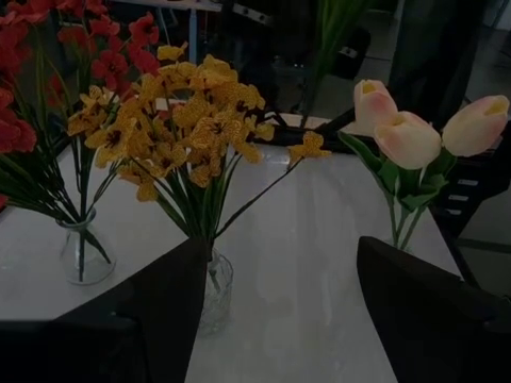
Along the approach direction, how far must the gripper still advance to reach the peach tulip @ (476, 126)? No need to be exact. roughly 127 millimetres
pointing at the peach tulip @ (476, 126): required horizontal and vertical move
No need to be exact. 133 millimetres to the right, 21 millimetres up
